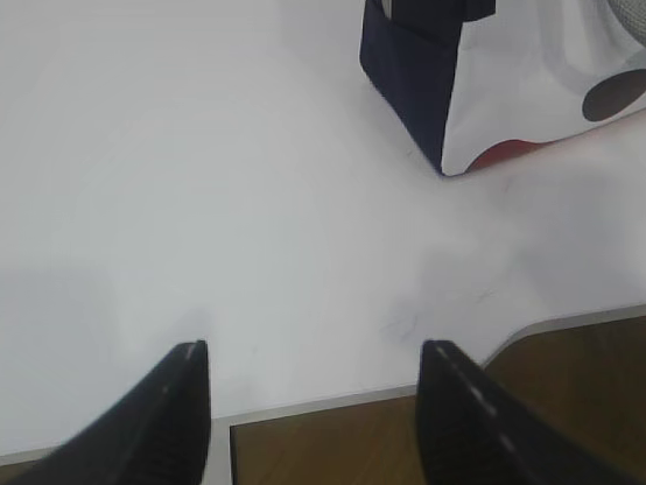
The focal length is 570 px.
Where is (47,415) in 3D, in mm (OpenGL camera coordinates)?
(-166, -104, -345)

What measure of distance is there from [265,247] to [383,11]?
0.173m

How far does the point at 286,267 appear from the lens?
1.284ft

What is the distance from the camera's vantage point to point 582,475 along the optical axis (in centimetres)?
7.4

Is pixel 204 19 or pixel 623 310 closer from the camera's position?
pixel 623 310

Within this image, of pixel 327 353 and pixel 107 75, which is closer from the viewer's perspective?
pixel 327 353

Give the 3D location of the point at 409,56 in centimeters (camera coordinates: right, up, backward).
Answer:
(5.5, 11.9, -36.7)

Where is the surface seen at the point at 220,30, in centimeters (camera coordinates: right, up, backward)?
(-9.9, 20.5, -55.2)

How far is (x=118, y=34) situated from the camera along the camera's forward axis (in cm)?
56.0

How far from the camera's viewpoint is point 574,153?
0.435 m

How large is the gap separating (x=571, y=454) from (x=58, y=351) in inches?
14.03

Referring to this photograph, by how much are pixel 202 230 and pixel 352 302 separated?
4.90 inches

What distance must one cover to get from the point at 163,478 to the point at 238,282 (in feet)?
0.988

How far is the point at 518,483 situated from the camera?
0.236 ft

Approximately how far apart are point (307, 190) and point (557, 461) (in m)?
0.361

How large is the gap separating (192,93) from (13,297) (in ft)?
0.736

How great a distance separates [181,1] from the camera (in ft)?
1.919

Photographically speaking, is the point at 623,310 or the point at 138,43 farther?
the point at 138,43

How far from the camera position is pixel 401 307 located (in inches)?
14.52

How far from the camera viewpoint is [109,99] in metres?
0.505

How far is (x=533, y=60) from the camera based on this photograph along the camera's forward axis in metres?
0.351
